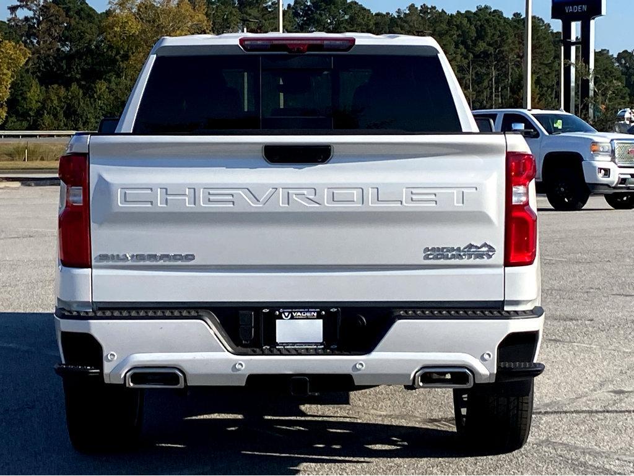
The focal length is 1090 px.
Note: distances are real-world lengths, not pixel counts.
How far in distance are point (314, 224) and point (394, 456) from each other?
145 centimetres

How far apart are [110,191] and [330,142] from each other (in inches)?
38.9

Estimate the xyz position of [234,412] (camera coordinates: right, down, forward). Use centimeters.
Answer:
(-50, 105, 655)

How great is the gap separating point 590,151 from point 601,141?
29 centimetres

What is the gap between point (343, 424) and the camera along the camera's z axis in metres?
6.22

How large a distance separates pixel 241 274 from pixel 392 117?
1.58 meters

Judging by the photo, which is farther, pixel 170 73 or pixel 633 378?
pixel 633 378

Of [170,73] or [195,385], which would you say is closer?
[195,385]

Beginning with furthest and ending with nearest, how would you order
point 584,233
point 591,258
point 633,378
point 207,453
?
point 584,233, point 591,258, point 633,378, point 207,453

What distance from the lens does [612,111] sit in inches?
1422

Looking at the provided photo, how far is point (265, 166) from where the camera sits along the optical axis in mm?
4793

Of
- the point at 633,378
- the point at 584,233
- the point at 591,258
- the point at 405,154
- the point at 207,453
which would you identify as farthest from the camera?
the point at 584,233

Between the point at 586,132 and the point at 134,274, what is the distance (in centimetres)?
1789

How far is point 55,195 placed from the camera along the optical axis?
26.6 meters

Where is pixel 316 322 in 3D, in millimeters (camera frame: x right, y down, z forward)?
(-1, 375, 4832)

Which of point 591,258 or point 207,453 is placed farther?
point 591,258

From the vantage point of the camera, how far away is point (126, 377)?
15.8 feet

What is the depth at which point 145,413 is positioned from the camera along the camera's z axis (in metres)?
6.53

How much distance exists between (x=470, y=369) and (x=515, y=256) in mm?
539

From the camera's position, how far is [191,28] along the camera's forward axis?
77500 mm

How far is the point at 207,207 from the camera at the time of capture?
4.76 m

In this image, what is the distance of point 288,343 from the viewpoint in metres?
4.84

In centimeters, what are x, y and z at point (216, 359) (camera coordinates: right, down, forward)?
(-44, 53, 475)
